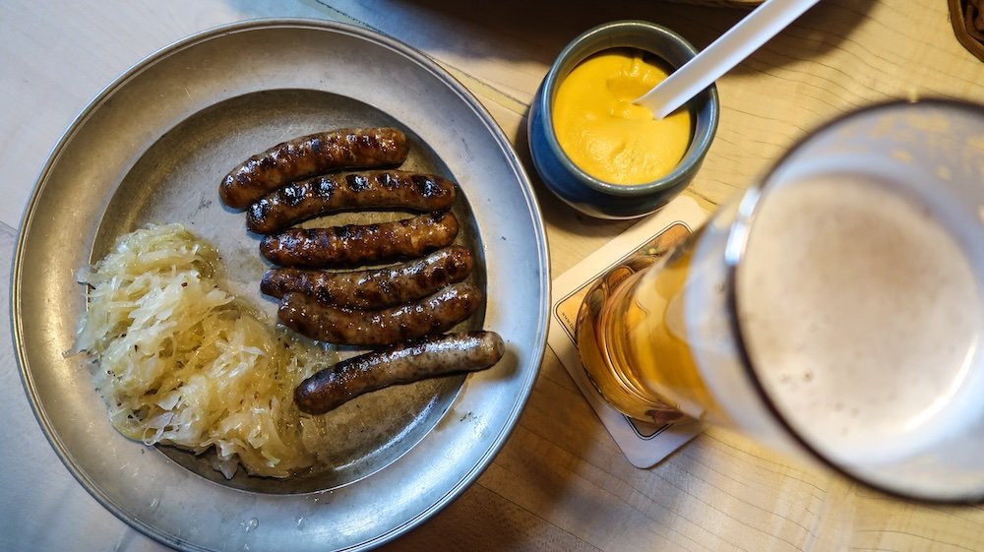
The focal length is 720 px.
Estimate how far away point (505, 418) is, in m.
0.294
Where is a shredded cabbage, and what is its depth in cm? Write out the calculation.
Position in the image: (194, 358)
Endpoints: (99, 262), (304, 466)
Apparent size = sqrt((304 - 99)^2 + (466 - 262)^2) = 289 px
Physical size: about 12.2 cm
Depth = focal length * physical size / apparent size = 720 * 12.2 / 289 = 30.4 cm
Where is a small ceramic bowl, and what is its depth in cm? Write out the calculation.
Position in the image: (581, 180)
Endpoints: (588, 214), (649, 23)
Apparent size = sqrt((649 - 588)^2 + (214 - 23)^2) = 201 px
Physical size: about 8.0 cm
Depth = focal length * physical size / apparent size = 720 * 8.0 / 201 = 28.7 cm
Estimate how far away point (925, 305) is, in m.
0.182
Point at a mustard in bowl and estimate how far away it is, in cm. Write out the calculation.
Position in the image: (614, 127)
Endpoints: (604, 217), (632, 21)
Apparent size = sqrt((632 - 604)^2 + (217 - 21)^2) = 198 px
Physical size: about 8.1 cm
Depth = focal length * physical size / apparent size = 720 * 8.1 / 198 = 29.5 cm
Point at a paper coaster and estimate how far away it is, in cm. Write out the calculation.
Position in the image: (565, 319)
Endpoints: (626, 230), (626, 457)
Apparent size = 457 - 230 = 227 px
Physical size: about 10.0 cm
Depth = focal length * physical size / apparent size = 720 * 10.0 / 227 = 31.7 cm
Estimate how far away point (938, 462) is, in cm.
17.3
